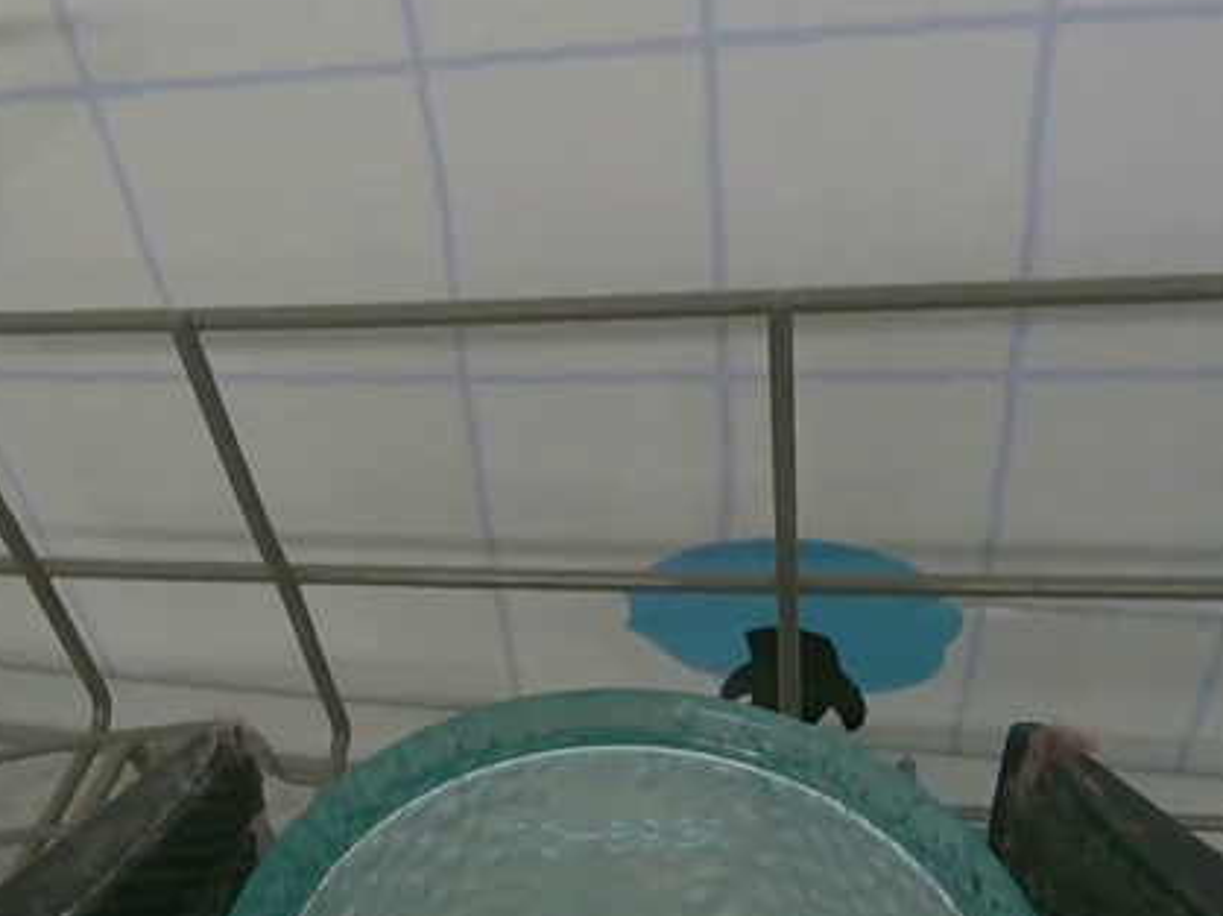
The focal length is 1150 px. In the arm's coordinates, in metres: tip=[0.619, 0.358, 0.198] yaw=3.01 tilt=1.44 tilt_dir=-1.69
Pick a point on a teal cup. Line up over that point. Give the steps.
Teal cup: pixel (633, 888)
Spot straight below the gripper: (623, 794)
Error right in the image ≈ 0.001 m
Error up in the image ≈ -0.010 m
Image right, in the arm's axes = (cos(yaw), sin(yaw)) = (cos(3.01), sin(3.01)) = (-0.991, 0.131)
Image up, in the arm's axes = (-sin(yaw), cos(yaw)) = (-0.131, -0.991)
Move = error right · image right + error up · image up = 0.001 · (-0.991, 0.131) + (-0.010) · (-0.131, -0.991) = (0.000, 0.010) m
New position = tip + move = (0.619, 0.358) + (0.000, 0.010) = (0.619, 0.368) m
Distance to move = √(0.000² + 0.010²) = 0.010 m
Already lined up (within 0.02 m)? 0.010 < 0.02, so yes
